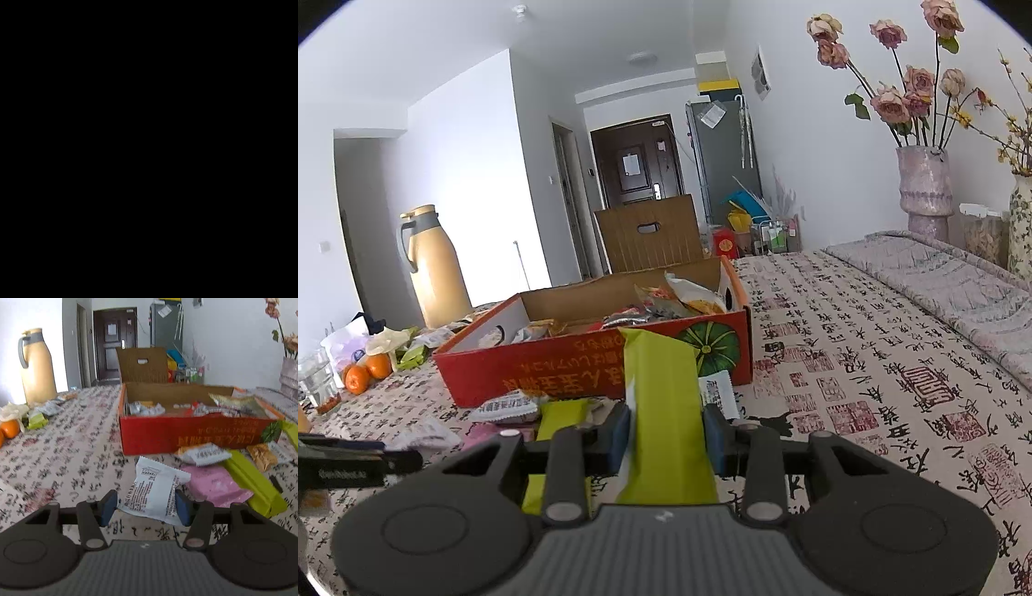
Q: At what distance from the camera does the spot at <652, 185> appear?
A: 4.52 m
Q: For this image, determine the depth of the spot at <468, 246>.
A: 2.77 m
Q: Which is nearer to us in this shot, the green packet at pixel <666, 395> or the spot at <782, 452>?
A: The spot at <782, 452>
